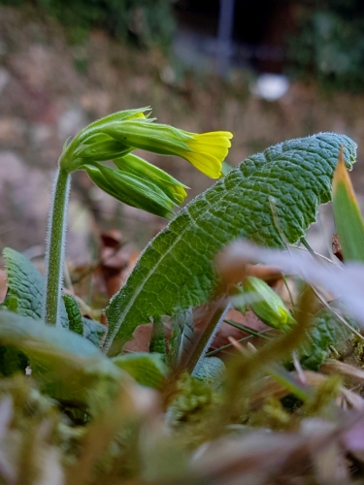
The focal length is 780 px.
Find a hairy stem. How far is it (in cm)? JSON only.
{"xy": [55, 247], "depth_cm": 14.1}
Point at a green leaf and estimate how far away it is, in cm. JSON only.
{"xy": [226, 222], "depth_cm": 13.6}
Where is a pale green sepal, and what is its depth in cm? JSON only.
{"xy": [133, 189], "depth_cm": 15.2}
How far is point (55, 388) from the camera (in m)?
0.12
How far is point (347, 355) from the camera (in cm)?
13.6
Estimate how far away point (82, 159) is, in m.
0.14
